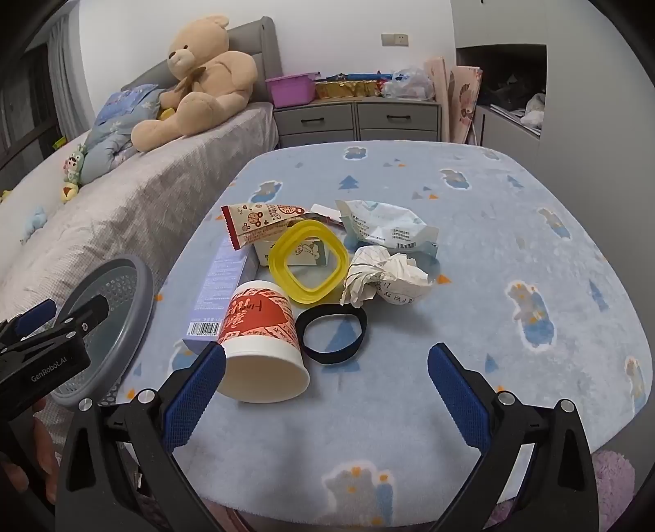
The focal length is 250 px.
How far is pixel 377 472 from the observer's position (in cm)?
13.3

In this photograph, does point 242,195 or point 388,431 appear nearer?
point 388,431

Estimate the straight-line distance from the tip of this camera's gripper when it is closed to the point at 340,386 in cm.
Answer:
7.7

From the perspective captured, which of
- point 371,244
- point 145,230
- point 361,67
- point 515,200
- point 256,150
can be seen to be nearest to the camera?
point 371,244

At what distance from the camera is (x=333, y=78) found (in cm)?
122.3

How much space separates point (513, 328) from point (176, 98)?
5.884ft

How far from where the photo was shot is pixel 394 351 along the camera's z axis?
0.200 m

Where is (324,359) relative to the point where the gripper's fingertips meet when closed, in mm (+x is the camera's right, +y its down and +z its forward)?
(-4, 32, 64)

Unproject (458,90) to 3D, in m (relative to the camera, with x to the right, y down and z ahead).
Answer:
(0.781, -1.102, 1.053)

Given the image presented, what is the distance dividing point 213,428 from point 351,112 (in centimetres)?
143.6

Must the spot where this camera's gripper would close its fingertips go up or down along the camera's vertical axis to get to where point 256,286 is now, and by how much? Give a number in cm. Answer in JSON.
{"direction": "up", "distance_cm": 2.6}

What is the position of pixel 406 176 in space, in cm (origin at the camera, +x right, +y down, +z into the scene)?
(14.3, -17.8, 41.7)

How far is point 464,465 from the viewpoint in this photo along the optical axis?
0.401 ft

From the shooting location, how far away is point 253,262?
0.903ft

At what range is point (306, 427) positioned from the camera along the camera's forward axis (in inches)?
6.43

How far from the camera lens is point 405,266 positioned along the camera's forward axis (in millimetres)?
191

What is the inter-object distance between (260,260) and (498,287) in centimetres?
26.9

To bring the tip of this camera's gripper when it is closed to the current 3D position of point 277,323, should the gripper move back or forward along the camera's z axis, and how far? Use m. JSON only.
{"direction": "forward", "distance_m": 0.039}

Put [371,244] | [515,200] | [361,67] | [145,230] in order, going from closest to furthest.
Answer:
[371,244] → [515,200] → [145,230] → [361,67]

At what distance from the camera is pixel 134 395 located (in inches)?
7.15

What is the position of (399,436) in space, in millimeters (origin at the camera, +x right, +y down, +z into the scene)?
(52, 118, 150)

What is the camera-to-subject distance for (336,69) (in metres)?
1.224

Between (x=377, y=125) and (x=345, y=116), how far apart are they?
181 millimetres

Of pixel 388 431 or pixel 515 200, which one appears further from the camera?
pixel 515 200

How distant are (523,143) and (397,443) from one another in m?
1.053

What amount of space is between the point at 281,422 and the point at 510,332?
219 mm

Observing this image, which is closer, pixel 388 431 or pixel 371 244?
pixel 388 431
